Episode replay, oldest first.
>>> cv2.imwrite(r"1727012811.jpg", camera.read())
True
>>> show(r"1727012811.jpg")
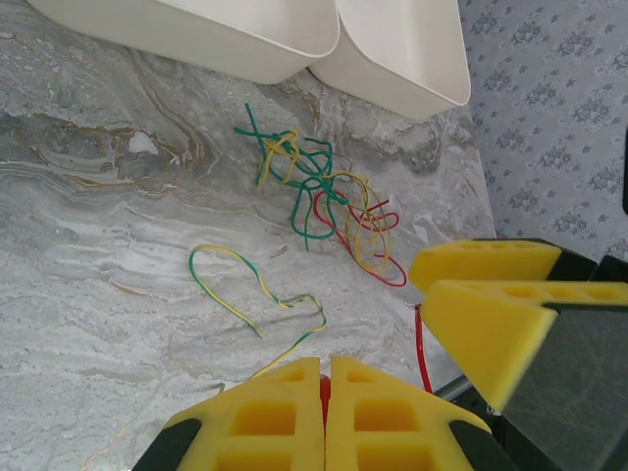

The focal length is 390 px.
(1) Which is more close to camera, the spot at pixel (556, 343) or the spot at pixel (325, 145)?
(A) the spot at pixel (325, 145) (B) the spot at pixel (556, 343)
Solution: B
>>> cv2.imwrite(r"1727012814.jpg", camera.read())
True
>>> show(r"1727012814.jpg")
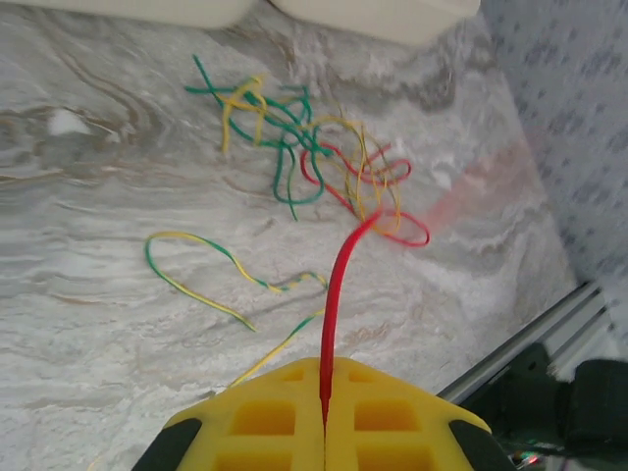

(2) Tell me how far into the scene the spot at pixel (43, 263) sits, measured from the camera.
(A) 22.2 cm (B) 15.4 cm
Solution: A
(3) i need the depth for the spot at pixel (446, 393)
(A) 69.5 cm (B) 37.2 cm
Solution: B
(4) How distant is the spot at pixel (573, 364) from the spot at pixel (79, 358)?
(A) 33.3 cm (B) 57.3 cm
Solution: B
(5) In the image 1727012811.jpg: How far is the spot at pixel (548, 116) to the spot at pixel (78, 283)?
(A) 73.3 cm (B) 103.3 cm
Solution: A
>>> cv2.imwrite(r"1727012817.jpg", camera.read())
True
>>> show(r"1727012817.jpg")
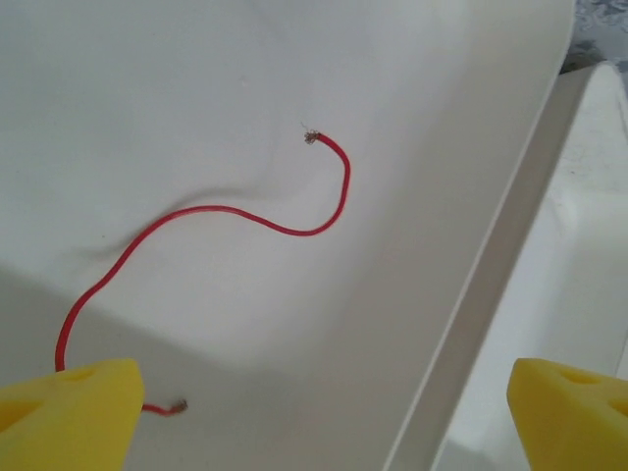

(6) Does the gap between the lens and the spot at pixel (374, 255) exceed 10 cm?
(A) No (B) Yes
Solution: B
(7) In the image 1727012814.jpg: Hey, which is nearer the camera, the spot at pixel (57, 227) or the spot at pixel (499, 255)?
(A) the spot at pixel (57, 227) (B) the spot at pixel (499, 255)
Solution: A
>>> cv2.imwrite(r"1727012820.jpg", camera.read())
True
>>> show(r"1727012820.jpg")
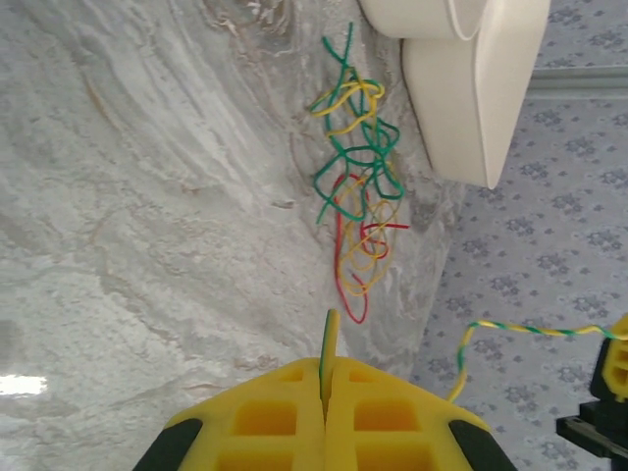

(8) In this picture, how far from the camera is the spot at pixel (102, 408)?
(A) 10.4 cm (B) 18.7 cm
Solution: B
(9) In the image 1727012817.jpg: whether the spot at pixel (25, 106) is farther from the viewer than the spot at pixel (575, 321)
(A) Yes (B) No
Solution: B
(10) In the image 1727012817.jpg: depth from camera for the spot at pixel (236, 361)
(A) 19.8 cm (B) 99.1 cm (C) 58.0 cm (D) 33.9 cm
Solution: A
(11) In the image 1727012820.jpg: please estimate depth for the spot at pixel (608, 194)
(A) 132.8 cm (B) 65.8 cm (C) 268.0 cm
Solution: B
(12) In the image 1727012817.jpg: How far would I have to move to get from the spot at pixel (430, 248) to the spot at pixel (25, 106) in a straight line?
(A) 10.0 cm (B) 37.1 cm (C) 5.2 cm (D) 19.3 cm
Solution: D
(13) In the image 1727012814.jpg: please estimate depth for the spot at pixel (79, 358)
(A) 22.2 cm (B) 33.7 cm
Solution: A
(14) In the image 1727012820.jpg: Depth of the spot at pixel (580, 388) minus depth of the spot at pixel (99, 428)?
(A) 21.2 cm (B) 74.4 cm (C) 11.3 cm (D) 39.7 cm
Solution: D
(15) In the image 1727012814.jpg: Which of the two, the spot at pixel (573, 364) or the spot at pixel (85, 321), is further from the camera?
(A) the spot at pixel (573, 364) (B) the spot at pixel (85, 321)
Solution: A
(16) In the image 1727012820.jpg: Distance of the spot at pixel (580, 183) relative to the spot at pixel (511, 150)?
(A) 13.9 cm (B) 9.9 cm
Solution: A
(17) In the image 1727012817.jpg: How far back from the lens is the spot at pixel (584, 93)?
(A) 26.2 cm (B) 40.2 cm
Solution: A
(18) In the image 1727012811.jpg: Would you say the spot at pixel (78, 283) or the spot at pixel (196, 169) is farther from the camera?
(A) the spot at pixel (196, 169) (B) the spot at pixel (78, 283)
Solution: A
